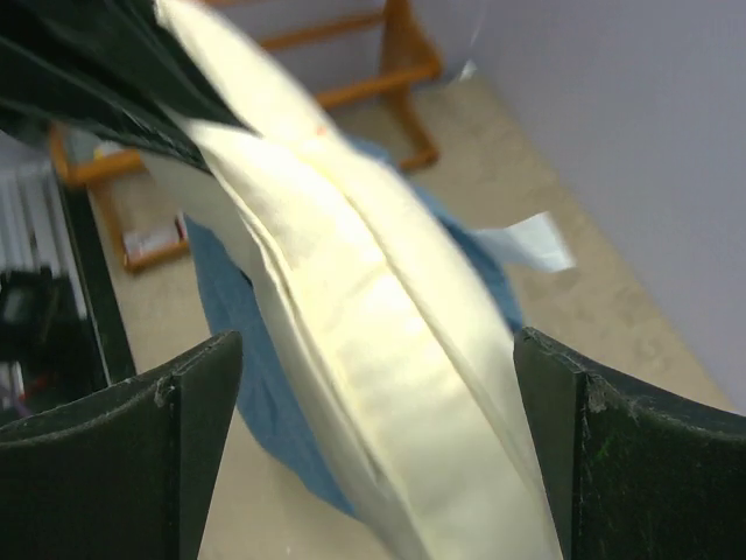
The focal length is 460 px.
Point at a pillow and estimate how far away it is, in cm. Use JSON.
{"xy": [392, 338], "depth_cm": 14.0}
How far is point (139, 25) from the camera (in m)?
0.140
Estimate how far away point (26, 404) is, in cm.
53.1
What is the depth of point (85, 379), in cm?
55.1
